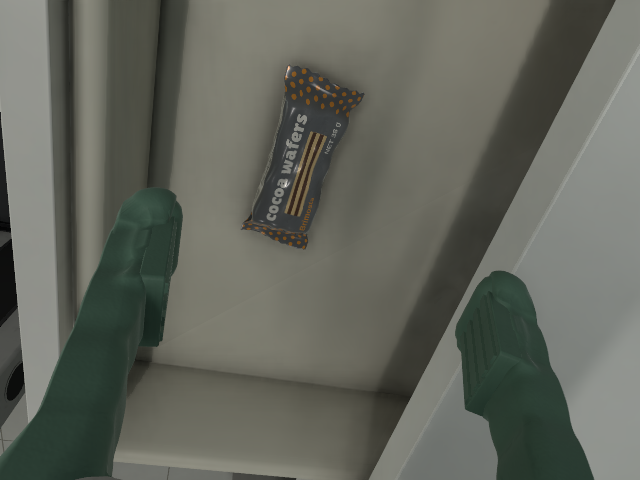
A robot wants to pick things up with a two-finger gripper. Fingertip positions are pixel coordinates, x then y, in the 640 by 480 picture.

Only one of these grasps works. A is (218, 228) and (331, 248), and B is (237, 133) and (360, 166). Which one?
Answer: B

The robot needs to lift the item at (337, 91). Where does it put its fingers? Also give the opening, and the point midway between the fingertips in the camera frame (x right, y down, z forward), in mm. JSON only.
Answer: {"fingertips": [[253, 150], [338, 176]], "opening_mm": 59, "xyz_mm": [-15, -50, 275]}

